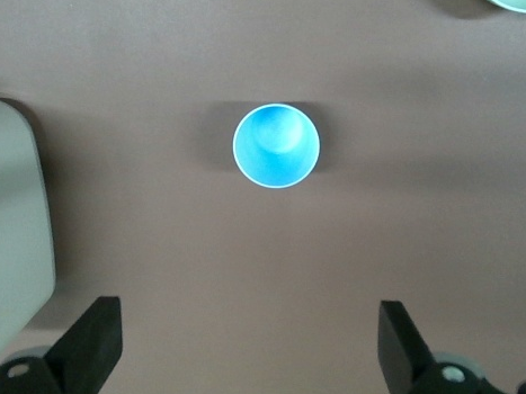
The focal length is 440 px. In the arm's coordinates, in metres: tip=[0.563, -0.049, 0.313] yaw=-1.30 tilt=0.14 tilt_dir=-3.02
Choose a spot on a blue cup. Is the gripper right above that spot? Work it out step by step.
Blue cup: pixel (276, 143)
Where the gripper would land: (274, 150)
Offset right in the picture ~ 0.003 m
Offset up in the picture ~ 0.007 m
Picture right, in the arm's axes = (cos(yaw), sin(yaw)) = (cos(-1.30), sin(-1.30)) = (0.267, -0.964)
Picture up, in the arm's axes = (-sin(yaw), cos(yaw)) = (0.964, 0.267)
Move = offset right * picture right + offset up * picture up = 0.003 * (0.267, -0.964) + 0.007 * (0.964, 0.267) = (0.008, -0.001) m
Goal = tip + move = (0.563, -0.049) + (0.008, -0.001) = (0.571, -0.050) m
Distance to move = sqrt(0.008**2 + (-0.001)**2) = 0.008 m
Lined up (within 0.02 m)? 0.008 < 0.02, so yes
